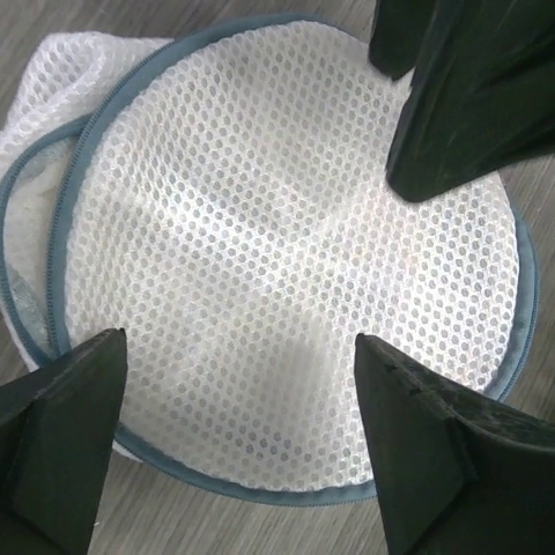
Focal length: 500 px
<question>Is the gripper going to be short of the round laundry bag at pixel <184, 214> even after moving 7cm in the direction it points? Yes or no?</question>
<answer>No.</answer>
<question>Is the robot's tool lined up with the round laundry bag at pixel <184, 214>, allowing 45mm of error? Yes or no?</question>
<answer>Yes.</answer>
